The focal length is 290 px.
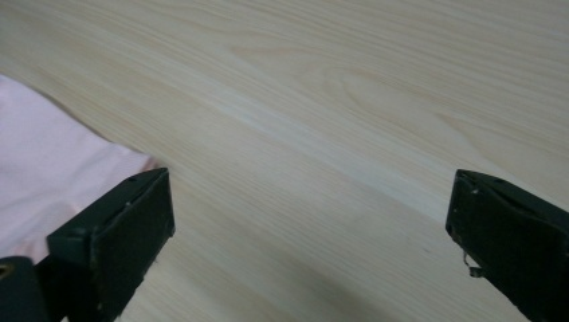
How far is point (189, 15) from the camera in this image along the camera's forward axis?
251mm

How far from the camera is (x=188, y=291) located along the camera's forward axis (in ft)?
0.485

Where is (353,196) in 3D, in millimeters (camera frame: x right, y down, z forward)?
(40, 21, 167)

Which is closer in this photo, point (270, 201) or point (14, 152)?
point (270, 201)

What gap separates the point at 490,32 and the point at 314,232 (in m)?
0.209

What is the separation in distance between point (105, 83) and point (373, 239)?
8.53 inches

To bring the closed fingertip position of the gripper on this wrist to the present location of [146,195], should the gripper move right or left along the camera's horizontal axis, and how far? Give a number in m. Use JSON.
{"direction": "left", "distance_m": 0.044}

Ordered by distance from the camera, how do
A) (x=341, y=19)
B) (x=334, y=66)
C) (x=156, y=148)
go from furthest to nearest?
(x=341, y=19)
(x=334, y=66)
(x=156, y=148)

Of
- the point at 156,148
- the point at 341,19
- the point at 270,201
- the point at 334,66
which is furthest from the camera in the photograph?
the point at 341,19

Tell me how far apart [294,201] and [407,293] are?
0.239ft

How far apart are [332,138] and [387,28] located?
0.373ft

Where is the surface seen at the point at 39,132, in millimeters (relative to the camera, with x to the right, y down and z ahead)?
(-168, -20, 198)

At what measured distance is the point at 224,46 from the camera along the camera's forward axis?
23.0cm

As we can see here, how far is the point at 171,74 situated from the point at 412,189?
0.186 meters

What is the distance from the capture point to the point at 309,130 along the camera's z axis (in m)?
0.189

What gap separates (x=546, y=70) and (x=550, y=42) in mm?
31

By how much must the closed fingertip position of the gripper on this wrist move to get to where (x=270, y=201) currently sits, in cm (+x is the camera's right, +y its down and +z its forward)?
(-1.7, 1.7, 5.5)

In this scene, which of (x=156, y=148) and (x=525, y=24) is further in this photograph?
(x=525, y=24)

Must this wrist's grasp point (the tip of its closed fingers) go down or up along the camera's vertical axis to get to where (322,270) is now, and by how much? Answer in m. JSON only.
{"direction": "down", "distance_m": 0.050}

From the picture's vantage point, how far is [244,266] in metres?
0.152

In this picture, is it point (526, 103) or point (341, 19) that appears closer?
point (526, 103)

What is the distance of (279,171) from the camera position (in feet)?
0.580

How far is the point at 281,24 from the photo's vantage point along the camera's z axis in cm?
23.9

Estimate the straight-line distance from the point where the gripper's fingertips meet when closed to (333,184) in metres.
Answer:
0.062

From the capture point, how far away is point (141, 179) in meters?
0.080

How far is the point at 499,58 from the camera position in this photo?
211mm

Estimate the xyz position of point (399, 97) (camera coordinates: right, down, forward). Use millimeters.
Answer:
(79, -43, 198)
